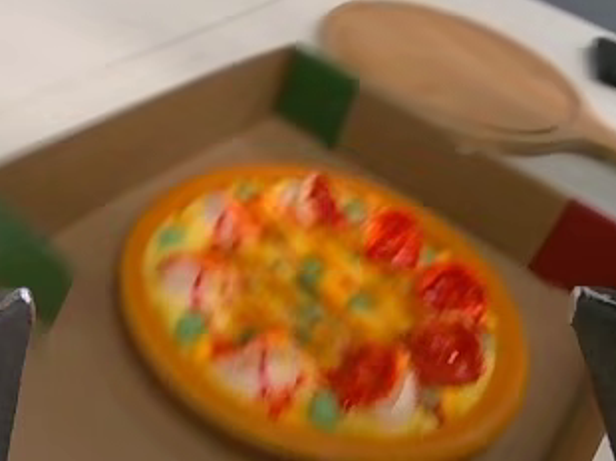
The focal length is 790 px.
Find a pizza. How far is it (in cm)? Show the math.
Pixel: (305, 303)
Opposite edges: (126, 297), (520, 333)
Size in the image = √((520 − 126)² + (333 − 297)²) = 396 px
Physical size ≈ 16.4 cm
Depth = focal length × physical size / size in the image = 790 × 16.4 / 396 = 32.7 cm
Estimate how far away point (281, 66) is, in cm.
42.5
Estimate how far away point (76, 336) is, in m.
0.288
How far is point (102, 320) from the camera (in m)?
0.297
